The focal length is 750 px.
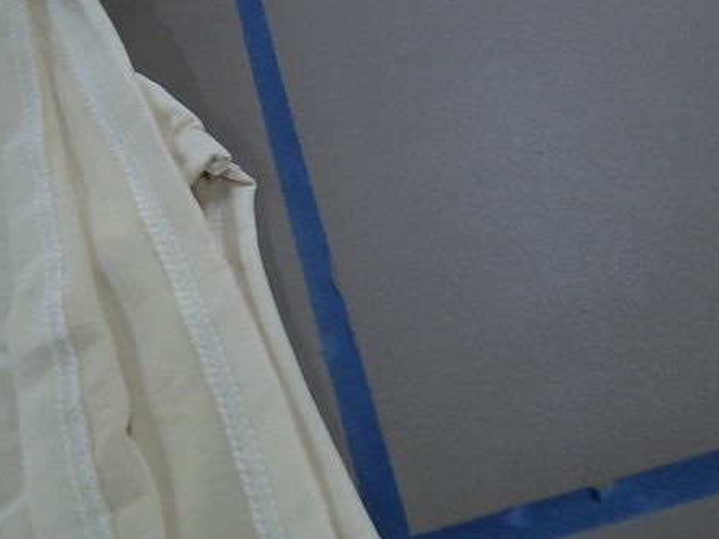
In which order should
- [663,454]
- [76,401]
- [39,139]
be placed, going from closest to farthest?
[663,454]
[76,401]
[39,139]

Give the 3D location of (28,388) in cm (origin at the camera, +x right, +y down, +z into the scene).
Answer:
(-9.9, 3.6, 22.3)

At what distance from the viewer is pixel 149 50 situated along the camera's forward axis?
292 mm

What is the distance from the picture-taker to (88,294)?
0.235 m

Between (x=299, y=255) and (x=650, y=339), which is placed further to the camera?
(x=299, y=255)

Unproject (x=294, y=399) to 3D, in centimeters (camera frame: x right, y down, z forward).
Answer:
(-1.8, 3.7, 21.0)

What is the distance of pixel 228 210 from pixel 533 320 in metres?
0.105

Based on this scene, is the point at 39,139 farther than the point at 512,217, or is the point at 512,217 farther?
the point at 39,139

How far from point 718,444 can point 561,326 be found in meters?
0.049

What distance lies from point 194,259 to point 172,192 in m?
0.024

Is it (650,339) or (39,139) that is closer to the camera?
(650,339)

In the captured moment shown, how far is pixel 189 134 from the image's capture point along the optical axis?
251 millimetres

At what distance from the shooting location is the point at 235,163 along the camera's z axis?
0.843 feet

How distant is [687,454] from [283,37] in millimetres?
198

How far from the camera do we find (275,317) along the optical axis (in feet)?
0.732

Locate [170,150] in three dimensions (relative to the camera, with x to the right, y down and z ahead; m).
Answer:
(-0.063, -0.040, 0.250)

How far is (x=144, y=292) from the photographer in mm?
235

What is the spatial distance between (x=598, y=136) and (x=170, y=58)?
6.34 inches

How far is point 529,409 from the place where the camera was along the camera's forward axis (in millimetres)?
198

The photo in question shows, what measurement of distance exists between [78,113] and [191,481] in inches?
5.77

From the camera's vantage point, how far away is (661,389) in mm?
196

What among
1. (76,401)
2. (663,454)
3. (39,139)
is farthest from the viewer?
(39,139)

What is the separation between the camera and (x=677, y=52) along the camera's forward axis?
0.250m
